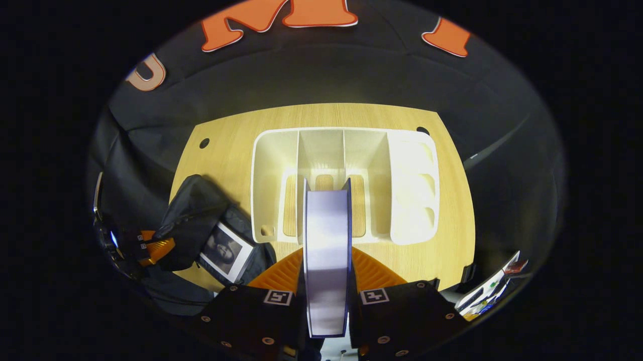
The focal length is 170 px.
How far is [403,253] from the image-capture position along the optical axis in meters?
0.345

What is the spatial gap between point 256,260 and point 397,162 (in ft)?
1.361

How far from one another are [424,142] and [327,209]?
0.267 meters

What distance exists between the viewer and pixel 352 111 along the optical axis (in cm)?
50.3

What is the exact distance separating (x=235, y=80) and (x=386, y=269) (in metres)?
0.577

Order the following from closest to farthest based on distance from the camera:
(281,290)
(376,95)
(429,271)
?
(281,290)
(429,271)
(376,95)

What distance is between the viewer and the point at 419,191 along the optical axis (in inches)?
9.94

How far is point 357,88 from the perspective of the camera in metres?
0.407

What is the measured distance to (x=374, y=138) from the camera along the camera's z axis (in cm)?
28.3

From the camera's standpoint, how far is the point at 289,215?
39.9 cm

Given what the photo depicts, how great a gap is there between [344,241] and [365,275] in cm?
3.2

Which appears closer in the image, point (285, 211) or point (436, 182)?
point (436, 182)

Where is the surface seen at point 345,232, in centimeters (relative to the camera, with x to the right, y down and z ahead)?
(1.6, 3.9, 11.0)

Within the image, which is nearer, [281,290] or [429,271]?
[281,290]

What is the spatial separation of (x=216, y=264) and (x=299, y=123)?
574 millimetres

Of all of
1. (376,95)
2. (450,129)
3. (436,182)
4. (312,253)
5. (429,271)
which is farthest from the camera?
(450,129)

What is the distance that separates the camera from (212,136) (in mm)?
531

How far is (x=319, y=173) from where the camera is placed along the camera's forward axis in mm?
428

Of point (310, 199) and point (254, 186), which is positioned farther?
point (254, 186)

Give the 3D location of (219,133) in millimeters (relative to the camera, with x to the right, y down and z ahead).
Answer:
(-426, -241, 530)

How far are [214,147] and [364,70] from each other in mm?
602

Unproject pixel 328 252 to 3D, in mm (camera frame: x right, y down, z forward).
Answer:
(4, 55, 105)

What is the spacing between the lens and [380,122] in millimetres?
480
